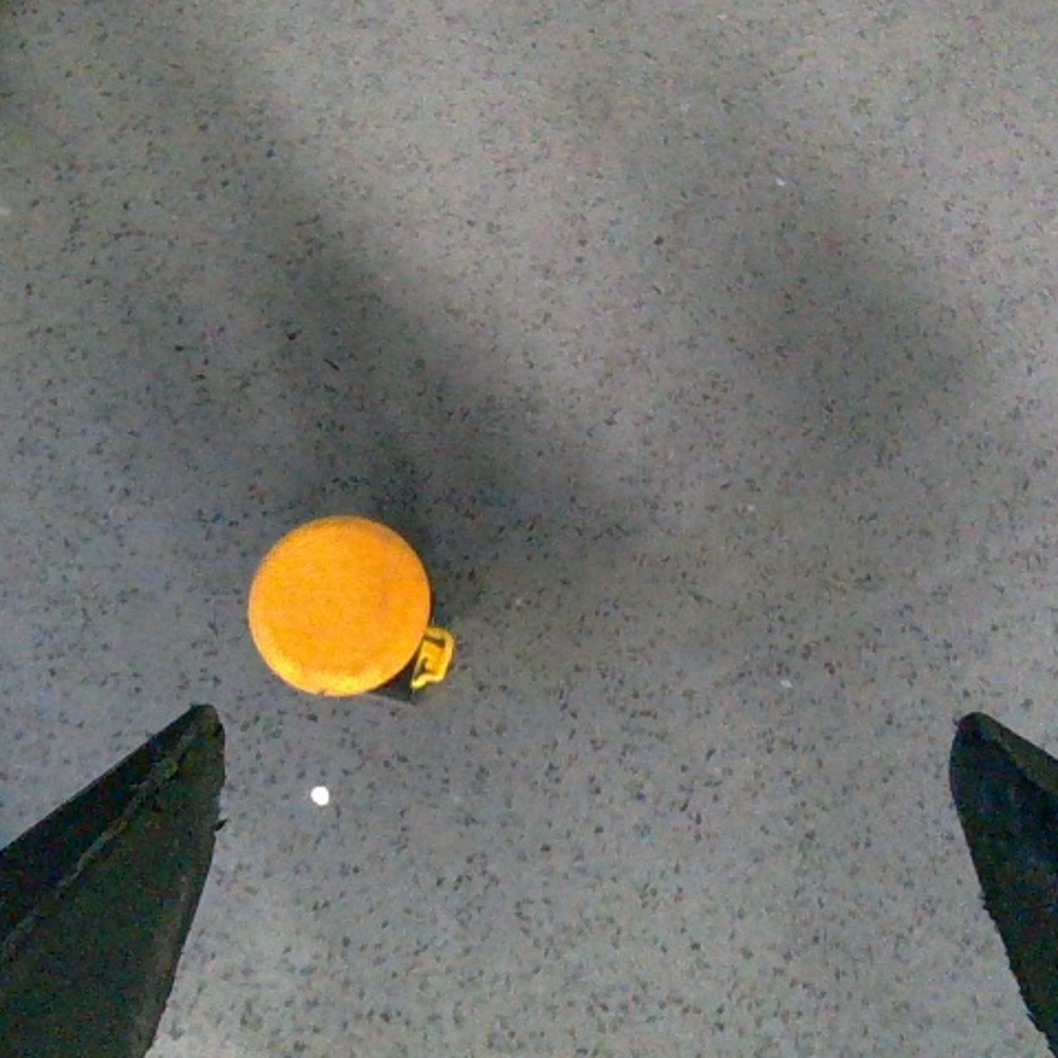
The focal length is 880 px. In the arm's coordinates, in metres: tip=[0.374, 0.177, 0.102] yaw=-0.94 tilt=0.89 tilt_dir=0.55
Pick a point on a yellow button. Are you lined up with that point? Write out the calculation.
Yellow button: pixel (342, 596)
Going straight down, the gripper lands at: (483, 814)
Offset right in the image: about -0.037 m
Offset up in the image: about 0.039 m
Image right, in the arm's axes = (cos(yaw), sin(yaw)) = (cos(-0.94), sin(-0.94)) = (0.590, -0.808)
Image up, in the arm's axes = (-sin(yaw), cos(yaw)) = (0.808, 0.590)
Move = offset right * image right + offset up * image up = -0.037 * (0.590, -0.808) + 0.039 * (0.808, 0.590) = (0.010, 0.053) m
Target = tip + move = (0.374, 0.177) + (0.010, 0.053) = (0.384, 0.230) m
Distance to move = sqrt(0.010^2 + 0.053^2) = 0.054 m
Lined up (within 0.02 m)? 0.054 >= 0.02, so no
